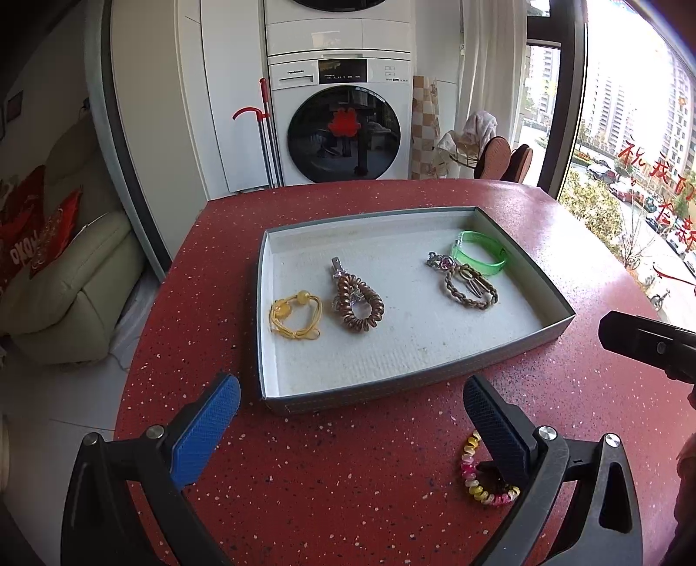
<question>what is distance of the spot at column 215, row 123 to the camera
(Unit: inches) A rough figure will do.</question>
<answer>Looks like 34 inches.</answer>
<question>Estimate depth: the spot at column 384, row 206. (Unit: inches) A rough figure will do.</question>
<answer>The spot at column 384, row 206 sits about 16 inches away.</answer>
<question>Straight-line distance, the spot at column 123, row 319 to the spot at column 531, row 350? (Unit: inches) A rough figure will do.</question>
<answer>They're about 55 inches apart.</answer>
<question>Which of these two is further from the camera: the spot at column 531, row 350, the spot at column 436, row 284?</question>
<answer>The spot at column 436, row 284 is more distant.</answer>
<question>The spot at column 318, row 411 is how far from the camera? (Unit: inches) A rough figure will do.</question>
<answer>I'd estimate 7 inches.</answer>
